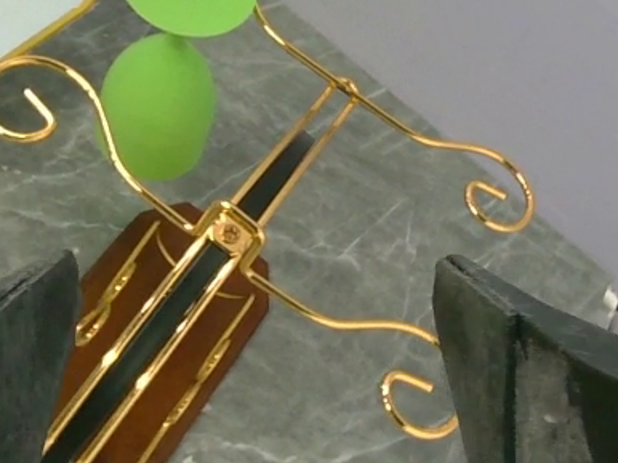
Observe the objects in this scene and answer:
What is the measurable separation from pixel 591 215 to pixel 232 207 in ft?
1.692

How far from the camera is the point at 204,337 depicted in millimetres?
514

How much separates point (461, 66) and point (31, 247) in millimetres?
430

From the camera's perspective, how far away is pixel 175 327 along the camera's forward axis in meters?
0.234

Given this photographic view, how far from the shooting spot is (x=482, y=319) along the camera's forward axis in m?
0.118

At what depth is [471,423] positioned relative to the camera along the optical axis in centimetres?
12.2

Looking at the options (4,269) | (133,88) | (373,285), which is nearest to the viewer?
(133,88)

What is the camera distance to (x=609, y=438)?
0.079m

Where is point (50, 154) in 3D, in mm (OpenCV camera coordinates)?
(-224, -66, 531)

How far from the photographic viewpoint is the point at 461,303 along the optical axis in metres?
0.129

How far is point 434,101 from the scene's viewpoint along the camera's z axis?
2.189 feet

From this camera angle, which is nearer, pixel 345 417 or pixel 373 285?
pixel 345 417

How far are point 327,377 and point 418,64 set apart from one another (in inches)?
12.83

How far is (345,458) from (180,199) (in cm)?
26.1

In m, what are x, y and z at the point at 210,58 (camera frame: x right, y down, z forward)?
(-0.100, -0.175, 0.624)

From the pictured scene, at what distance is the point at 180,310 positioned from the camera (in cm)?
23.5

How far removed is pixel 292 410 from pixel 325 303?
9.9 cm

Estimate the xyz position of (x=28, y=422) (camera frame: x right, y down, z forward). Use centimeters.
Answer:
(-5.2, 3.5, 11.7)

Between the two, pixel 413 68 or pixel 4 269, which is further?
pixel 413 68

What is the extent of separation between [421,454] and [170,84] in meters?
0.378

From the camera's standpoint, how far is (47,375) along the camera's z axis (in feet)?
0.413

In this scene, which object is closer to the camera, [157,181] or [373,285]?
[157,181]

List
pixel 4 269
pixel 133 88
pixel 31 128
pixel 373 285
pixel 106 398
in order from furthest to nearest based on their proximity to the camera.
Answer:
1. pixel 373 285
2. pixel 31 128
3. pixel 4 269
4. pixel 133 88
5. pixel 106 398
